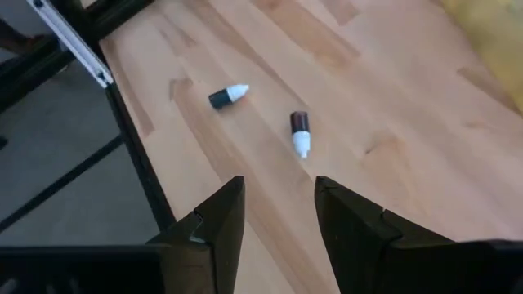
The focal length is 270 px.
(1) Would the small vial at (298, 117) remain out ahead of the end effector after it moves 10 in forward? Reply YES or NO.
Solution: NO
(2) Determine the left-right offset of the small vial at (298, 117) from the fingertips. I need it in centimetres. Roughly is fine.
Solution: 3 right
